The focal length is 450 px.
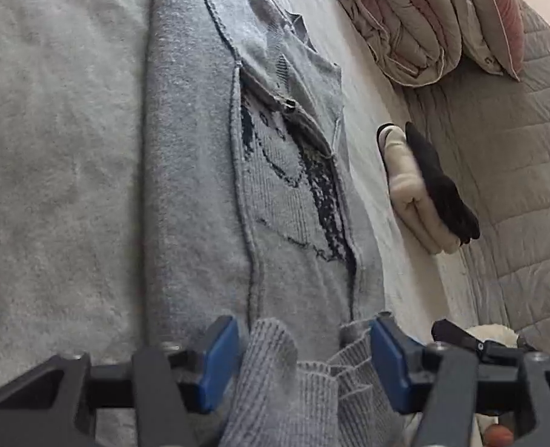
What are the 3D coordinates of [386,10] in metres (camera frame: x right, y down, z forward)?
(0.280, -0.549, 1.053)

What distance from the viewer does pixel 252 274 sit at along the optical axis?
0.21m

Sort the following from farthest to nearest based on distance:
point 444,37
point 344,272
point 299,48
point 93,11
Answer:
point 444,37 → point 299,48 → point 344,272 → point 93,11

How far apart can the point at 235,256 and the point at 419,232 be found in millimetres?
520

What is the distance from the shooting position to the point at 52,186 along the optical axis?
132 mm

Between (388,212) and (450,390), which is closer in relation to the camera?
(450,390)

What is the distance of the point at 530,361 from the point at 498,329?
30.14 inches

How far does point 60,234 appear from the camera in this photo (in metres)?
0.13

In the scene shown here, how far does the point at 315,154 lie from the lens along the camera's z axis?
0.37 meters

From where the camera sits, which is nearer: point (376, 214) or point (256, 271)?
point (256, 271)

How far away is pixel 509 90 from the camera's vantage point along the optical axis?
119.3 cm

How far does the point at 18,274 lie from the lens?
112mm

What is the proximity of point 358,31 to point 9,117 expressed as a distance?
107.3cm

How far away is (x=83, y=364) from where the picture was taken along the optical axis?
9.0cm

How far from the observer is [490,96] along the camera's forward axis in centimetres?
120.4

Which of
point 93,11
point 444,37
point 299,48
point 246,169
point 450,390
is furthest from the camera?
point 444,37

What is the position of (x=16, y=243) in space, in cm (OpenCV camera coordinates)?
(-7.4, 0.6, 11.4)

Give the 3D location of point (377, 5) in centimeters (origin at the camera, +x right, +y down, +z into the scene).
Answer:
(25.3, -55.4, 103.9)

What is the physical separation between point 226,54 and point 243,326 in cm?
16.7

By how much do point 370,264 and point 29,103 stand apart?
0.29 metres

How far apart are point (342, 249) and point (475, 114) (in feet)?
3.44

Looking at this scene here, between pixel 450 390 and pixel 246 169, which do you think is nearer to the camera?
pixel 450 390

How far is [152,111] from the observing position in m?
0.18
